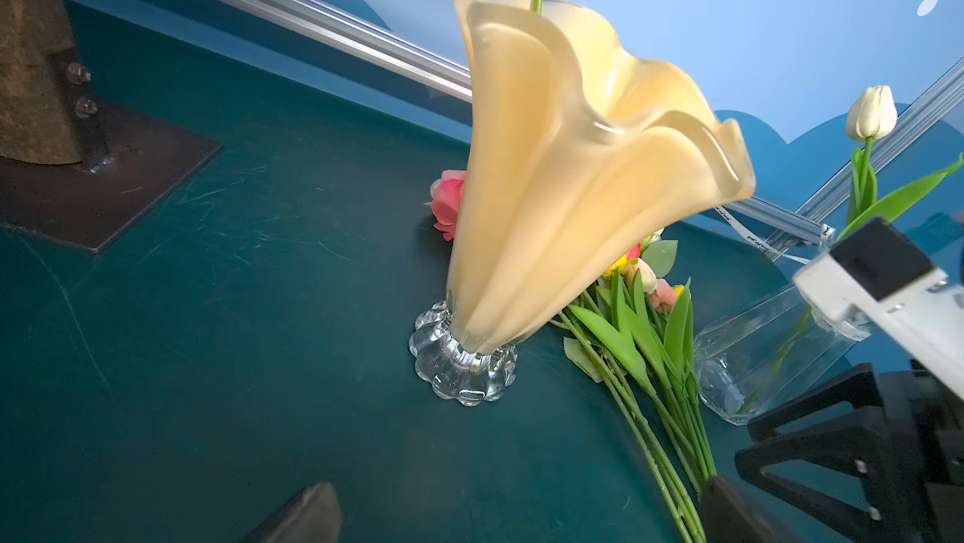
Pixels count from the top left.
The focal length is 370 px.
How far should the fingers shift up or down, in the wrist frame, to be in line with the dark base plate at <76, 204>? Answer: Shift 0.5in up to line up.
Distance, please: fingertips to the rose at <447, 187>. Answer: Estimated at 11.1in.
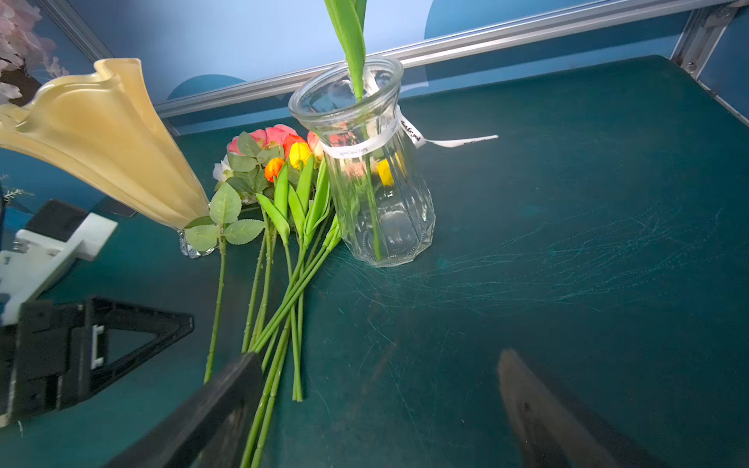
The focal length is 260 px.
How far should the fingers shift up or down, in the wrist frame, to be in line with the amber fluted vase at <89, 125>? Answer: Shift 2.0in up to line up.
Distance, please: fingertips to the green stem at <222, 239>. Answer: Estimated at 13.4in.
